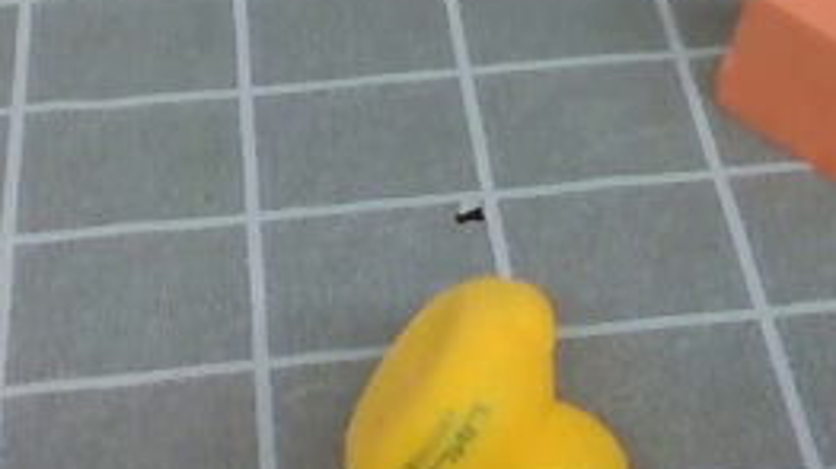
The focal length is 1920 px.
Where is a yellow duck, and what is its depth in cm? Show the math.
Pixel: (461, 438)
Edges: (374, 375), (626, 467)
Size in pixels = sqrt((626 - 374)^2 + (467 - 375)^2) = 268 px
Physical size: about 4.8 cm
Depth = focal length * physical size / size in pixels = 1920 * 4.8 / 268 = 34.4 cm
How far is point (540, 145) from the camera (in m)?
0.43
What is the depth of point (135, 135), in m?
0.43
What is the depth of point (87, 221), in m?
0.41
